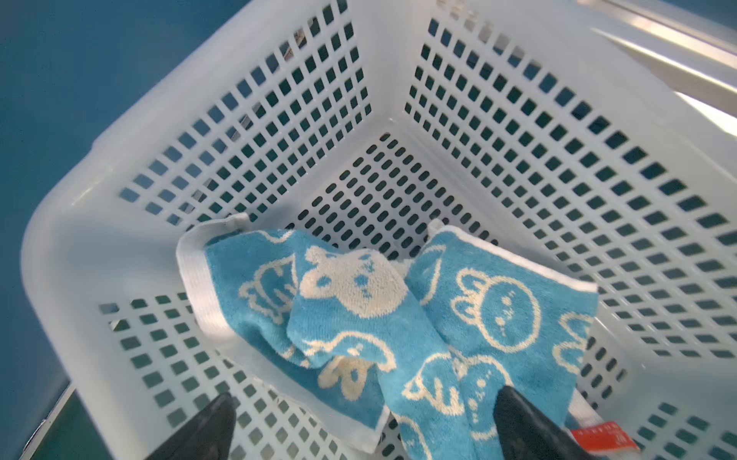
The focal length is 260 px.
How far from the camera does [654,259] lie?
6.05 inches

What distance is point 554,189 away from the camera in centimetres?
17.0

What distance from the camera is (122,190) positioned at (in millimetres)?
143

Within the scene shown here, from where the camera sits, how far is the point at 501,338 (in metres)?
0.190

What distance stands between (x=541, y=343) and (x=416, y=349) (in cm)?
9.9

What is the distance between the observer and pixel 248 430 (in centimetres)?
15.5

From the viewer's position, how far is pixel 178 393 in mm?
136

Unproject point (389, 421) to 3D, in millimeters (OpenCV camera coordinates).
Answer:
(20, 125, 199)

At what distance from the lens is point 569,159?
15.2 cm

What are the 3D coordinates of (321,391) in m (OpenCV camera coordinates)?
(-0.032, 0.101, 0.195)

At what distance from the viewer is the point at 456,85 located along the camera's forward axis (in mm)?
180

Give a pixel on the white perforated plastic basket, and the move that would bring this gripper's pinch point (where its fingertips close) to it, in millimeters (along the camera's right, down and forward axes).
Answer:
(518, 119), offset (97, -126, 66)

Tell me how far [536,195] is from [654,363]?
0.471 feet

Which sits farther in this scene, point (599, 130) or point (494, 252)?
point (494, 252)

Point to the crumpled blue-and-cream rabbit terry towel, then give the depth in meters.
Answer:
(359, 318), 0.157 meters

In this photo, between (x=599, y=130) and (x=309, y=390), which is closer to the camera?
(x=599, y=130)

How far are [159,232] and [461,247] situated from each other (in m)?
0.214

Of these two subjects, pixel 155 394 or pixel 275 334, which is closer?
pixel 155 394

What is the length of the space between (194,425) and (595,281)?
0.799 feet
